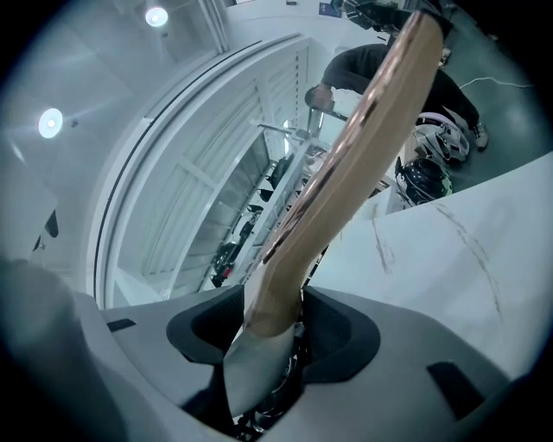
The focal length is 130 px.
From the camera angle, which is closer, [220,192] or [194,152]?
[220,192]

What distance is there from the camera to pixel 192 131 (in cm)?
116.8

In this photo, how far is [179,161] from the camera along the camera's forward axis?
1249mm

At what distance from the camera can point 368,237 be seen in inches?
11.51

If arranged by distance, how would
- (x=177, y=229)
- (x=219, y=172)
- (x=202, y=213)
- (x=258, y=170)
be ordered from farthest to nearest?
(x=219, y=172) → (x=177, y=229) → (x=258, y=170) → (x=202, y=213)

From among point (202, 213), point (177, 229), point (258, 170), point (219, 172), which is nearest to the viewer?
point (202, 213)

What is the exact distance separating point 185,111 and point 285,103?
2827 millimetres

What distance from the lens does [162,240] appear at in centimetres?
165.6

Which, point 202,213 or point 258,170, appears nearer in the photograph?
point 202,213

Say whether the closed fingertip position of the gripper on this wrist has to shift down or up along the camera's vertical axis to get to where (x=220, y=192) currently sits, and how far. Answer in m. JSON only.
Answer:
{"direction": "up", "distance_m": 0.274}

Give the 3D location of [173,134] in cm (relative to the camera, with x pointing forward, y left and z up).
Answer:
(100.3, 105.6, 89.7)

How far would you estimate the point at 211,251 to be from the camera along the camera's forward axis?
1307 millimetres

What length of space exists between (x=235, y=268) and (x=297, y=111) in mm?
4761

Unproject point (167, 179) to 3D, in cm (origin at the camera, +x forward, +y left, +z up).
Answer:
(123.8, 126.2, 47.6)

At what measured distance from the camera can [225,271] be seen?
2.581 ft

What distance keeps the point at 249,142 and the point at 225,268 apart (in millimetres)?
998

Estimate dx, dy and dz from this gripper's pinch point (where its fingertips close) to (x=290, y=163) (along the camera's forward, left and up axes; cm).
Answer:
(82.8, -12.4, 48.3)

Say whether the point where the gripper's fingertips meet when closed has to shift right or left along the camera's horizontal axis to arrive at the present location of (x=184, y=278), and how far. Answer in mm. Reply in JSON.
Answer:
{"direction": "left", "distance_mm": 818}

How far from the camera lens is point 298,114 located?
138.84 inches

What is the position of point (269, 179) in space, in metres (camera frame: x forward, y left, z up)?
(1.544, 0.074, 0.493)

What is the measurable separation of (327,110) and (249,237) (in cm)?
443.8

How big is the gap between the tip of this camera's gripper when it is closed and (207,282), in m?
1.688

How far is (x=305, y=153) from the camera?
92.7cm

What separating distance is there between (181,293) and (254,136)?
1.618 m

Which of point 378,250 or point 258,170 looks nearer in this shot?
point 378,250

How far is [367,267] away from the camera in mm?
238

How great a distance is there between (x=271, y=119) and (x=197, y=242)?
115.08 inches
